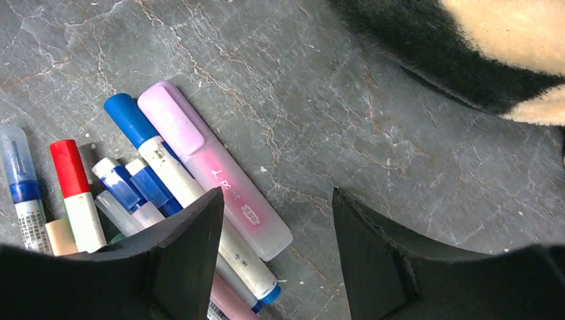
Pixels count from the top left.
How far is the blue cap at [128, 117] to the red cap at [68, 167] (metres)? 0.040 m.
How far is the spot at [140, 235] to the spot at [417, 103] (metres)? 0.172 m.
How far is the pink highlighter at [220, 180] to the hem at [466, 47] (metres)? 0.129 m.
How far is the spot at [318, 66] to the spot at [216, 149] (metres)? 0.081 m.
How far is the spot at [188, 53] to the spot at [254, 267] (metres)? 0.132 m.
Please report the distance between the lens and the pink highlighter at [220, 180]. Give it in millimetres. 159 mm.
